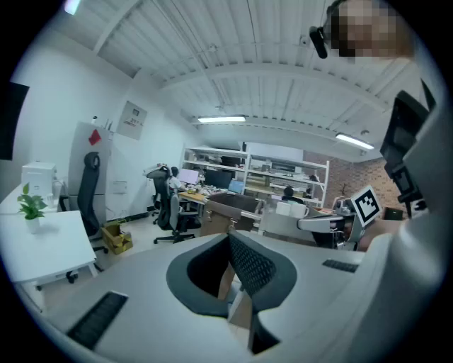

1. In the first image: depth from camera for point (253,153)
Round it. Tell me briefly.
2.5 metres, roughly.
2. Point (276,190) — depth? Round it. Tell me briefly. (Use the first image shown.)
About 2.2 metres from the camera.
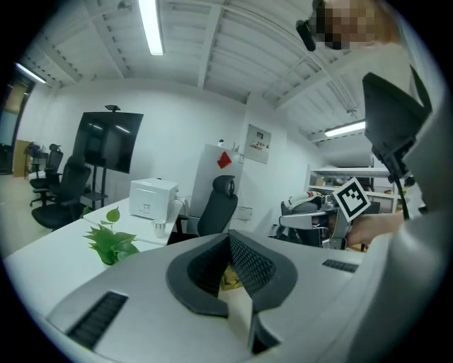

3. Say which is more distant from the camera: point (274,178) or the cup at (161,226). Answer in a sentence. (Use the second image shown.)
I think point (274,178).
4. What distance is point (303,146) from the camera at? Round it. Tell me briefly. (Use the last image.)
Approximately 2.3 metres.
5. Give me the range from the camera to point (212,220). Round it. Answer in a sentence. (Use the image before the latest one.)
It's roughly 0.5 metres from the lens.
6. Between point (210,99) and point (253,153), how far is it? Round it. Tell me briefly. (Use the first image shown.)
Around 1.6 metres, point to point.
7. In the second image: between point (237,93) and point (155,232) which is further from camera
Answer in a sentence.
That's point (237,93).
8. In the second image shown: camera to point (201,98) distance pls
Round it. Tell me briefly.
Around 1.6 metres.
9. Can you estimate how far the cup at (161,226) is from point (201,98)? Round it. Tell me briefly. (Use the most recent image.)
Estimated: 2.0 metres.
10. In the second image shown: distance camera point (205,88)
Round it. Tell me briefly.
1.6 metres.
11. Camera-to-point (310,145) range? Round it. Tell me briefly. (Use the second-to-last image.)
Roughly 2.6 metres.
